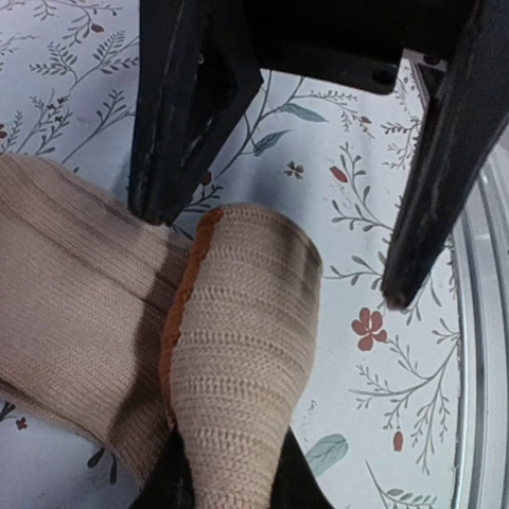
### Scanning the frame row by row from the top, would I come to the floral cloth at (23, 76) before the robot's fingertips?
Yes.

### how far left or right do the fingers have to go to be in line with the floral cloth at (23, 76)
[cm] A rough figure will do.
11 cm to the left.

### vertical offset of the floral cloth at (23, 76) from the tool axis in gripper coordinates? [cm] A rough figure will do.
10 cm up.

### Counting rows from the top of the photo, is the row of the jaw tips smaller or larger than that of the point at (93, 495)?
Smaller.

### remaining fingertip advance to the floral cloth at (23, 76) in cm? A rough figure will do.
11 cm.

